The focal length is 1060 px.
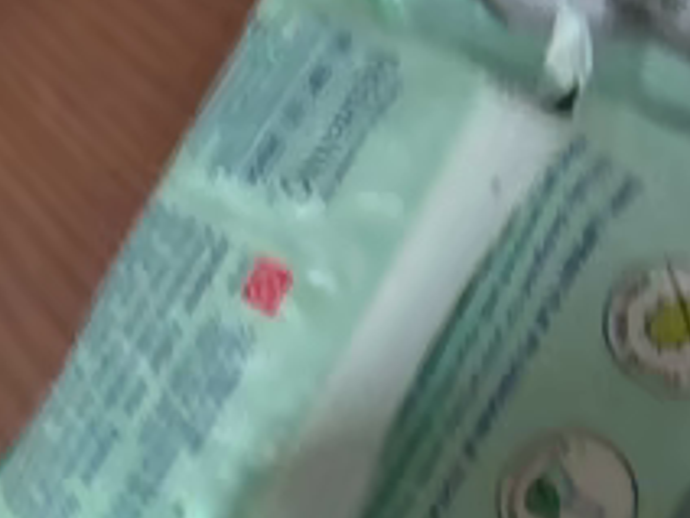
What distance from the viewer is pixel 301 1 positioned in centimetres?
12.9

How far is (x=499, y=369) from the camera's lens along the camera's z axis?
0.342ft

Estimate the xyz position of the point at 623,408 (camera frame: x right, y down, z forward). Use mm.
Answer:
(26, 14, 98)

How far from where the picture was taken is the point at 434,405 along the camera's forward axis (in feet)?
0.350

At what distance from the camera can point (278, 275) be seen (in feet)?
0.380

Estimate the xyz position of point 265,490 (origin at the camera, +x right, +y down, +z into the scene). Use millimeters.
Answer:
(-9, 25, 112)

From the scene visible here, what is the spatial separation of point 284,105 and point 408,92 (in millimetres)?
15

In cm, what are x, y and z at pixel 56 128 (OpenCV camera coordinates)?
(-4.9, -2.2, 17.7)

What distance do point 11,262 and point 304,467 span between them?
0.273ft

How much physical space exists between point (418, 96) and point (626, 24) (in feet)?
0.109

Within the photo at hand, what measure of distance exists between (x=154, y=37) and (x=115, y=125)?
16mm

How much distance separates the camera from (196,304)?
11.9 centimetres

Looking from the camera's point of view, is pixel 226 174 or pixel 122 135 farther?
pixel 122 135

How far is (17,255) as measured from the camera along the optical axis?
0.173m

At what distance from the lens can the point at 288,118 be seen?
121mm

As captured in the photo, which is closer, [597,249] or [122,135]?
[597,249]

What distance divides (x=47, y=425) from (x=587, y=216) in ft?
0.221

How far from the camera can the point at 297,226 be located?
116 mm

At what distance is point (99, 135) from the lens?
0.173m

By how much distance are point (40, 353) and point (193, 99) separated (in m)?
0.047
